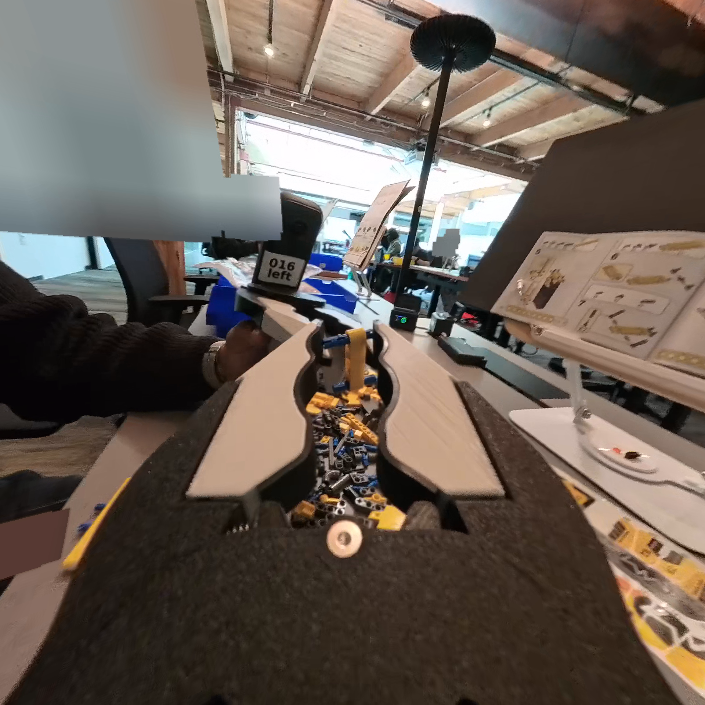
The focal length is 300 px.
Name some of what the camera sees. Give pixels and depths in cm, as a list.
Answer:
- beam (355, 358): 15.5 cm
- stand (624, 372): 28.9 cm

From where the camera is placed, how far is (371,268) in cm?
469.5

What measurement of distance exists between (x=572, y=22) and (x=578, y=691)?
357.6 cm

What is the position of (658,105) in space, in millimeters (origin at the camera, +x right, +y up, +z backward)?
(4013, 3237, -3883)

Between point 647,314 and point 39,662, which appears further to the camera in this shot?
point 647,314

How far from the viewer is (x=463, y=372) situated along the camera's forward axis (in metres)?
0.579

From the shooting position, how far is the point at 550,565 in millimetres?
52

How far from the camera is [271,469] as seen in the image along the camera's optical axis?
68 millimetres

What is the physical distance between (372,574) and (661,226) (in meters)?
0.440

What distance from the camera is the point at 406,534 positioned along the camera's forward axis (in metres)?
0.053

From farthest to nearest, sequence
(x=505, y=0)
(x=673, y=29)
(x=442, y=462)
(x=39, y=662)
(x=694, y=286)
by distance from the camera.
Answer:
(x=673, y=29), (x=505, y=0), (x=694, y=286), (x=442, y=462), (x=39, y=662)

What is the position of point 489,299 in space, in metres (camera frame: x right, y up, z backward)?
(0.208, 0.081, -0.449)

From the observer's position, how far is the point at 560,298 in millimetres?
362

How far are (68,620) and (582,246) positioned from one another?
48.6 cm

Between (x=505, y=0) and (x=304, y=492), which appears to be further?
(x=505, y=0)

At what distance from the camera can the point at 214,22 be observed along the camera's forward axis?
11.614 ft

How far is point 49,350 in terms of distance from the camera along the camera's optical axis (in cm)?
30.7
